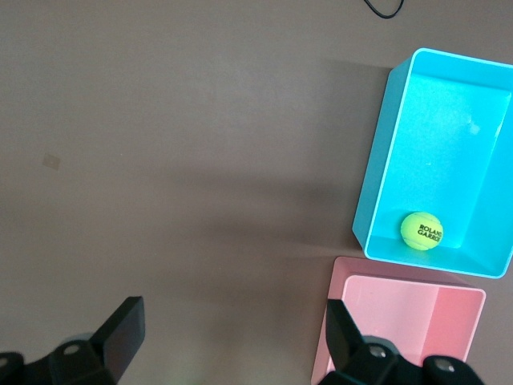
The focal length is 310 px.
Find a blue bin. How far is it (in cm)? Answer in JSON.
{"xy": [441, 160], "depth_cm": 56.6}
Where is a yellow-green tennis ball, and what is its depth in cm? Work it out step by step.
Location: (421, 228)
Edge pixels: (422, 212), (422, 249)
Apparent span = 249 - 212 = 37 px
Physical span: about 6.7 cm
Distance from the camera = focal length * physical span / apparent span = 310 * 6.7 / 37 = 56.1 cm
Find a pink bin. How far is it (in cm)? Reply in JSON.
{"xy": [425, 310], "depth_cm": 62.7}
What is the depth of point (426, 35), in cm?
52.1
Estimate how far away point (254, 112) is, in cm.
54.5
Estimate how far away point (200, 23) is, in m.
0.513
